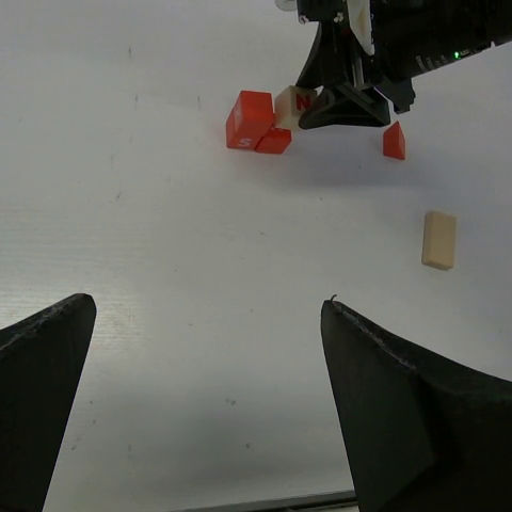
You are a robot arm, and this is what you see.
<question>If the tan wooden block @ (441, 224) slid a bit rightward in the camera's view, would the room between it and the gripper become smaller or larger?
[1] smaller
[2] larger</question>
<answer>[2]</answer>
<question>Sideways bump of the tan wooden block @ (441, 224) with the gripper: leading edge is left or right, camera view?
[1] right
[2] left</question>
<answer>[1]</answer>
